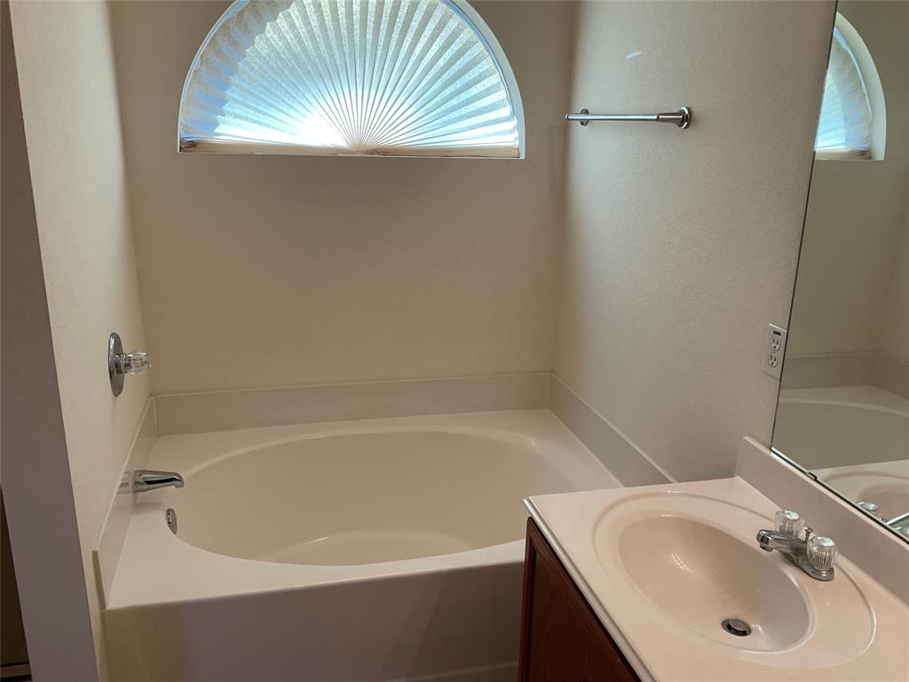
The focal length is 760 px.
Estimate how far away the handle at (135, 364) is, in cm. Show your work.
Edge pixels: (115, 364), (149, 361)
Physical size ≈ 9.5 cm
Apparent size = √((149 - 115)² + (364 - 361)²) = 34 px
Depth = focal length · physical size / apparent size = 760 · 9.5 / 34 = 212.4 cm
